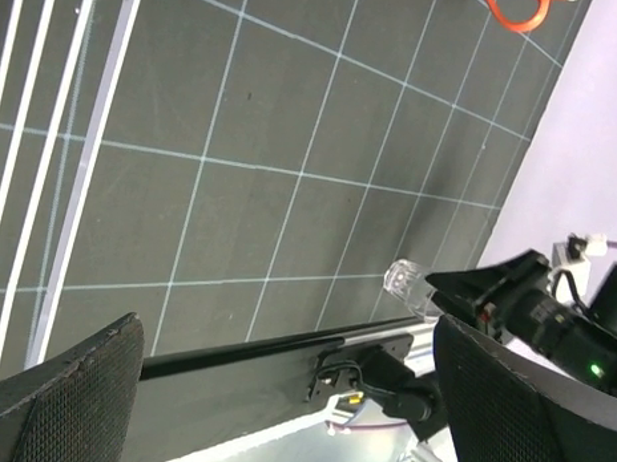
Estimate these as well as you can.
[request] Need depth of the spot at pixel (497, 266) from the camera. Report lengths in mm.
[reply] It's about 569 mm away.
[request] What's the camera's distance to the spot at pixel (309, 456) (mm)?
[reply] The spot at pixel (309, 456) sits about 712 mm away.
[request] Is the spot at pixel (339, 132) or the spot at pixel (153, 71) the nearer one?
[reply] The nearer one is the spot at pixel (153, 71).
[request] How far does the camera sit from the spot at pixel (383, 27) (mm)?
[reply] It's 485 mm away.
[request] I'd like the distance from the camera to the spot at pixel (162, 433). Report lengths in mm.
[reply] Somewhere near 491 mm.
[request] Distance of the spot at pixel (104, 141) from the lens (mm)?
[reply] 346 mm.
